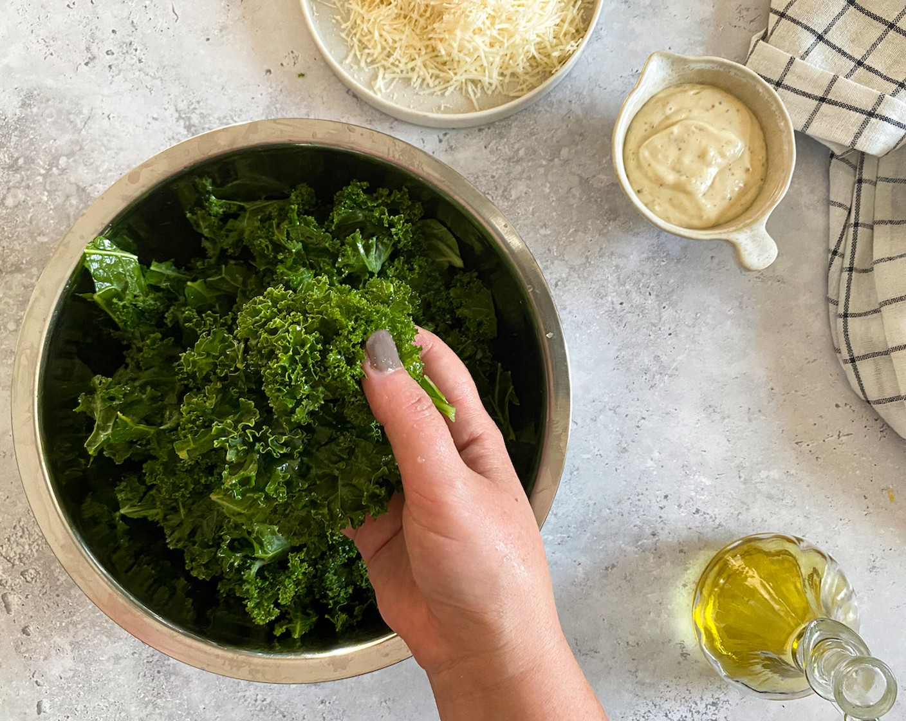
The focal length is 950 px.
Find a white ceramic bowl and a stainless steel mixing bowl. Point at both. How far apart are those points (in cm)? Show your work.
White ceramic bowl: at (772, 128), depth ≈ 49.9 cm
Stainless steel mixing bowl: at (175, 237), depth ≈ 46.4 cm
Difference in the image plane ≈ 31.0 cm
Depth difference = 49.9 - 46.4 = 3.5 cm
Distance = sqrt(difference in the image plane^2 + depth difference^2) = sqrt(31.0^2 + 3.5^2) = 31.2 cm
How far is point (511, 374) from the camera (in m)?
0.473
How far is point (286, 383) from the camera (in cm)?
36.5
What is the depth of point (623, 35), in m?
0.531
